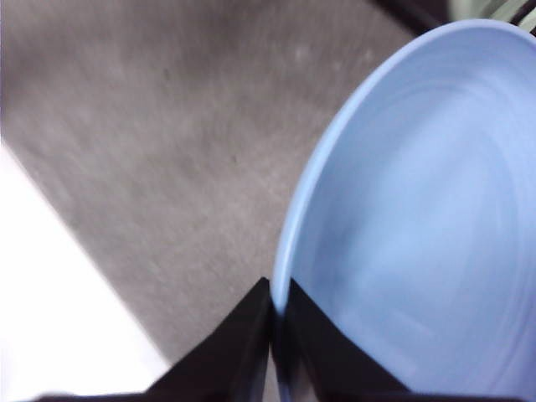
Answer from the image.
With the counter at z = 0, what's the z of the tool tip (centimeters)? 17.2 centimetres
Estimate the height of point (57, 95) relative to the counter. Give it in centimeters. 0.0 centimetres
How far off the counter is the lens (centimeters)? 29.8 centimetres
